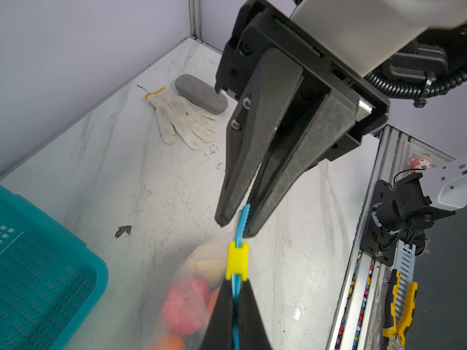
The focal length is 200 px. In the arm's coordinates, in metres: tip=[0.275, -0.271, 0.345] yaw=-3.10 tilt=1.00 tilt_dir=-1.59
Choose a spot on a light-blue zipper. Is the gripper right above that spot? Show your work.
Light-blue zipper: at (236, 286)
Going straight down, the gripper lands at: (218, 302)
Gap right in the image ~ -0.001 m
Gap up in the image ~ 0.002 m
Image right, in the arm's axes = (cos(yaw), sin(yaw)) = (cos(-3.10), sin(-3.10)) = (-0.999, -0.042)
Image up, in the arm's axes = (-sin(yaw), cos(yaw)) = (0.042, -0.999)
Move = gap right * image right + gap up * image up = -0.001 * (-0.999, -0.042) + 0.002 * (0.042, -0.999) = (0.001, -0.002) m
New position = tip + move = (0.275, -0.271) + (0.001, -0.002) = (0.276, -0.273) m
Length of the move = sqrt(0.001**2 + (-0.002)**2) = 0.002 m
Lined up (within 0.02 m)? 0.002 < 0.02, so yes
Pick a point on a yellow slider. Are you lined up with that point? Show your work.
Yellow slider: at (237, 262)
Going straight down, the gripper lands at: (218, 302)
Gap right in the image ~ -0.001 m
Gap up in the image ~ 0.010 m
Image right, in the arm's axes = (cos(yaw), sin(yaw)) = (cos(-3.10), sin(-3.10)) = (-0.999, -0.042)
Image up, in the arm's axes = (-sin(yaw), cos(yaw)) = (0.042, -0.999)
Move = gap right * image right + gap up * image up = -0.001 * (-0.999, -0.042) + 0.010 * (0.042, -0.999) = (0.001, -0.010) m
New position = tip + move = (0.275, -0.271) + (0.001, -0.010) = (0.276, -0.281) m
Length of the move = sqrt(0.001**2 + (-0.010)**2) = 0.010 m
Lined up (within 0.02 m)? 0.010 < 0.02, so yes
